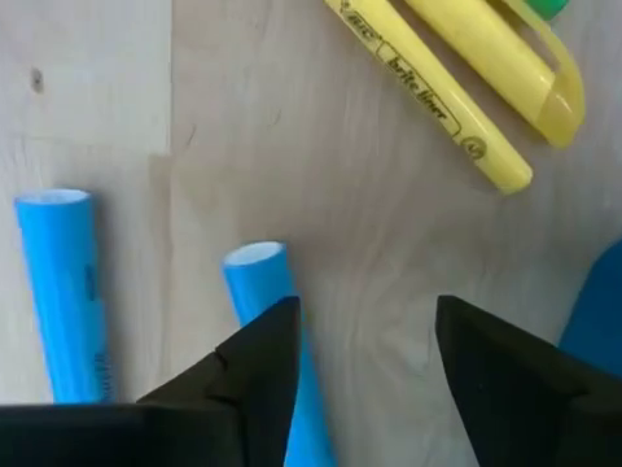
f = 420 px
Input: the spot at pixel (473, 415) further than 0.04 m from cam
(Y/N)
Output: Y
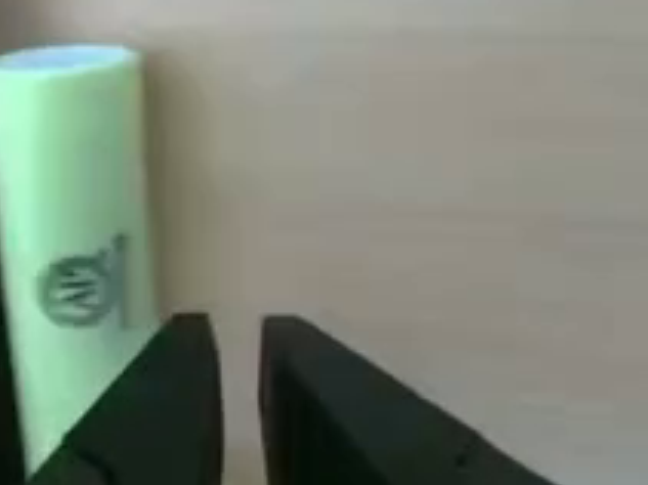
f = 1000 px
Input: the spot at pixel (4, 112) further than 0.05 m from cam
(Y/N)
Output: Y
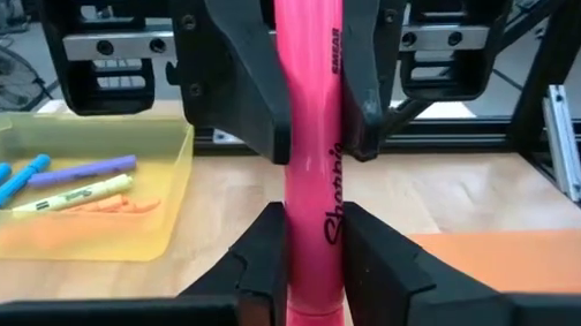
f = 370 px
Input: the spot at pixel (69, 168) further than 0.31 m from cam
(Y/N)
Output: Y
